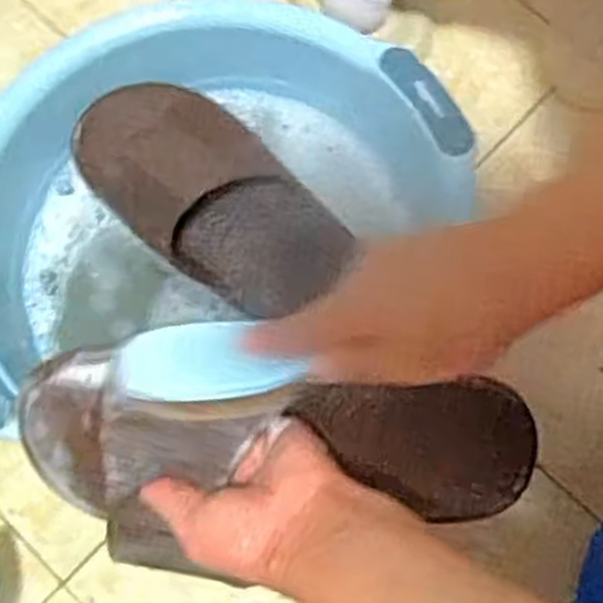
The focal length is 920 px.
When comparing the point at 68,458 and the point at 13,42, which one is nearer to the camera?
the point at 68,458

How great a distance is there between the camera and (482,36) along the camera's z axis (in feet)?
2.719

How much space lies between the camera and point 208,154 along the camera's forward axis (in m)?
0.644

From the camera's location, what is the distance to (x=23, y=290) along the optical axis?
0.702 meters

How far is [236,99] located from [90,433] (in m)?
0.328

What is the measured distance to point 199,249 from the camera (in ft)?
2.167

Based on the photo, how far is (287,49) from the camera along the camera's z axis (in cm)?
68.9

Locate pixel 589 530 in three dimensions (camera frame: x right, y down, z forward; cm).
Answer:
(21.7, 17.2, 68.9)

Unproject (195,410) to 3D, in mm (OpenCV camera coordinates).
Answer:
(-54, 56, 471)

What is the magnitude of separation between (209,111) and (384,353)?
331mm

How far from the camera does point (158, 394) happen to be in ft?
1.532

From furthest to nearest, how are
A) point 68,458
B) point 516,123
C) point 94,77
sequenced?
1. point 516,123
2. point 94,77
3. point 68,458

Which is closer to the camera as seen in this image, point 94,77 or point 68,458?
point 68,458

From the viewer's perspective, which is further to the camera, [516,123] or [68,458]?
[516,123]

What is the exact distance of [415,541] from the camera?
15.19 inches

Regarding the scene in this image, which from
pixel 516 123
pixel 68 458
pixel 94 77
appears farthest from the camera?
pixel 516 123

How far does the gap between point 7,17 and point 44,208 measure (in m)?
0.233

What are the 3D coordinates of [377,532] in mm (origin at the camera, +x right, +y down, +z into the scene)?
(33, 99, 397)

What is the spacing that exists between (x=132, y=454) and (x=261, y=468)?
0.078 metres

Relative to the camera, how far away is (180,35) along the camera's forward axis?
0.678 metres

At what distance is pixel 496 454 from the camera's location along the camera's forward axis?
53.2cm

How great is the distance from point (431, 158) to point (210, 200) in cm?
16.1

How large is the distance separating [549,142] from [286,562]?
0.517m
